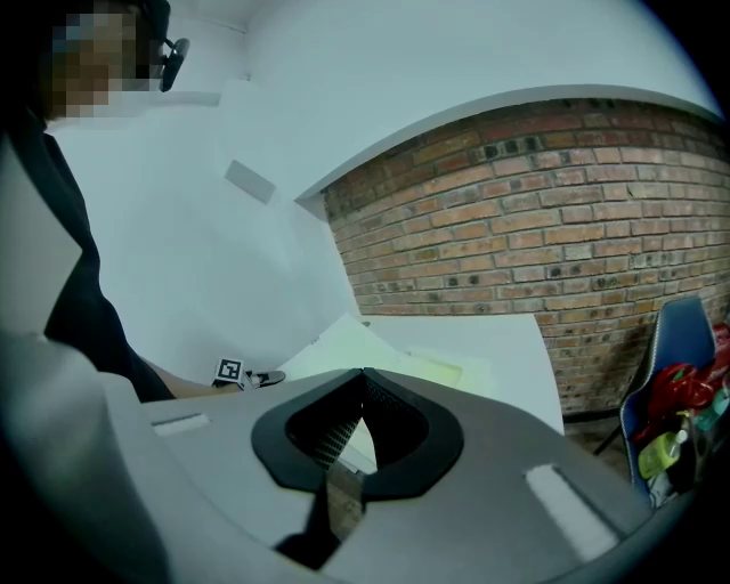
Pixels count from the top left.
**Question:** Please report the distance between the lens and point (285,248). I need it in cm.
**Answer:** Roughly 80.9 centimetres.

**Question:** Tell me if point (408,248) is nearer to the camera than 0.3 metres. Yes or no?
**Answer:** No.

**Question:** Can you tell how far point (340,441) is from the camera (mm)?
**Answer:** Roughly 82 millimetres.

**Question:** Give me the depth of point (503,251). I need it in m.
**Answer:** Roughly 0.479 metres.

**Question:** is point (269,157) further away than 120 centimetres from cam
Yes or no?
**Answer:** No.

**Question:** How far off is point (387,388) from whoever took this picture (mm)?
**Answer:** Roughly 82 millimetres.

